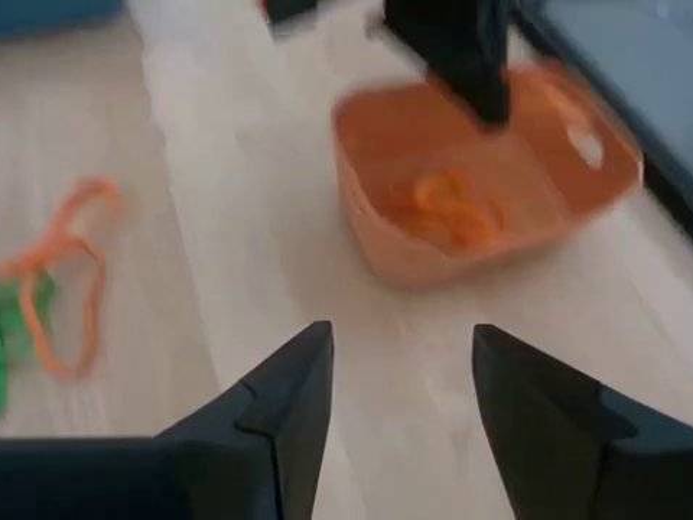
measured depth of the point at <250, 149> (cm): 29.6
the orange basket @ <475, 174> z distance from camera (cm): 29.8
the orange basket @ <475, 174> to the point at <250, 149> dist (cm): 14.4
the point at <391, 189> depth from viewpoint (cm): 27.9
dist the point at <107, 38> to the point at <524, 334> (cm): 34.5
the point at <77, 146> camera depth (cm): 28.5
farther item, the point at <524, 334> vs the point at <107, 38>: point at <107, 38>
distance camera to the point at <185, 215> (cm): 26.6
